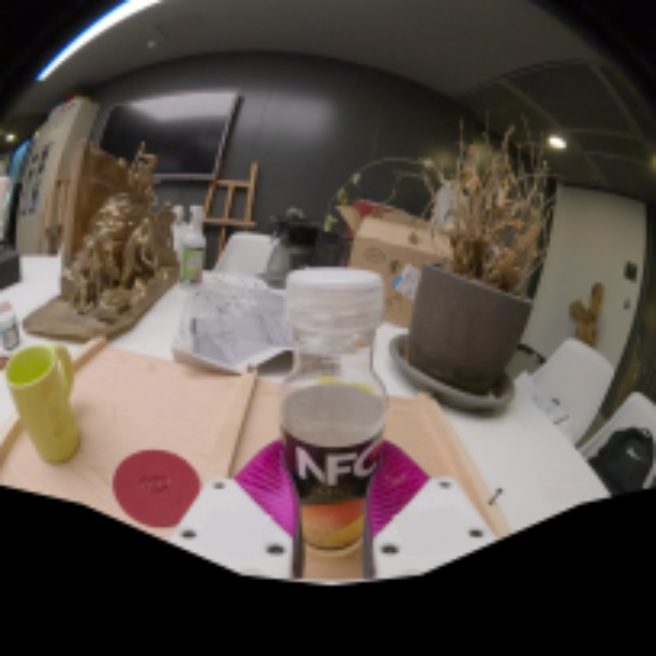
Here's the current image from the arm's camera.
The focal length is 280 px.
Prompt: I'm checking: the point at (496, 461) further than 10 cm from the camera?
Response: yes

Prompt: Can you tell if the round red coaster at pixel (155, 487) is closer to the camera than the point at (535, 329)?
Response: yes

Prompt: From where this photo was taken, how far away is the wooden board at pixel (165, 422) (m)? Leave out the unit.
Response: 0.265

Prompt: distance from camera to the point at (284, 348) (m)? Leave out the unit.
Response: 0.423

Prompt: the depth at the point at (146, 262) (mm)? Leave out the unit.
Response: 559

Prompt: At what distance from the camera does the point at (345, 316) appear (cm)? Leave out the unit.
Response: 9.1

